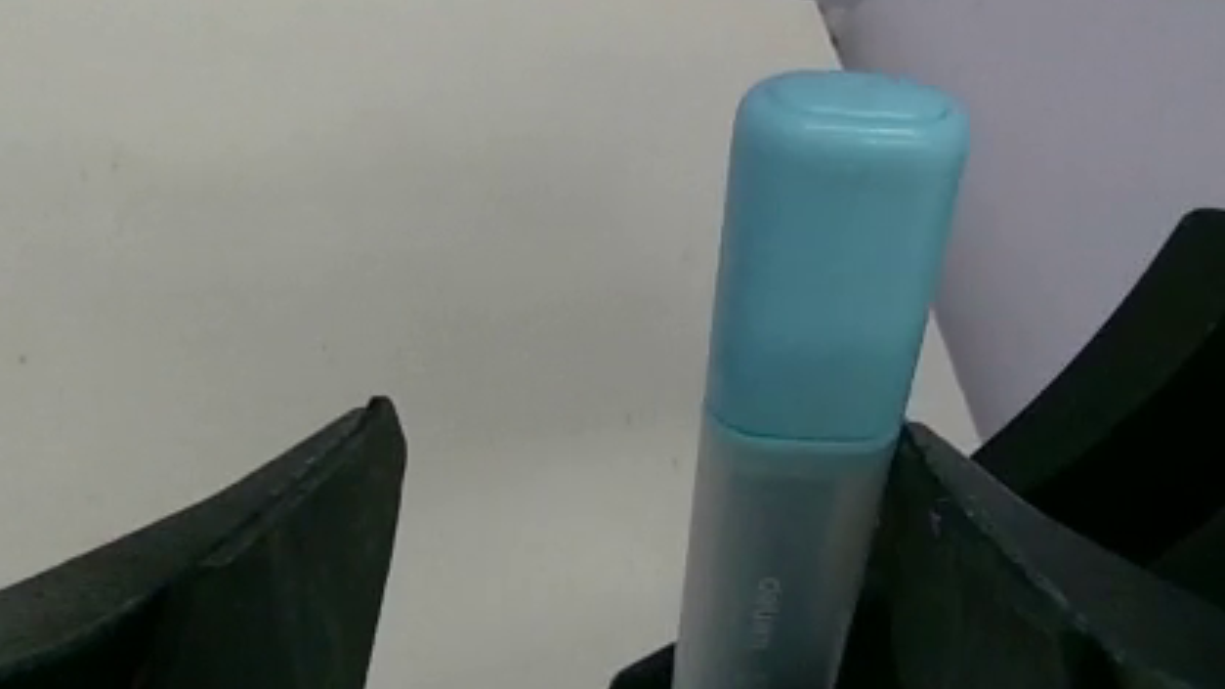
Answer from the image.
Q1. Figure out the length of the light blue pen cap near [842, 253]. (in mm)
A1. 41 mm

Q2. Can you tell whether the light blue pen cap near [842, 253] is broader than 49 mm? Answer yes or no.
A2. no

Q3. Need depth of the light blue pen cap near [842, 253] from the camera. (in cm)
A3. 11.9 cm

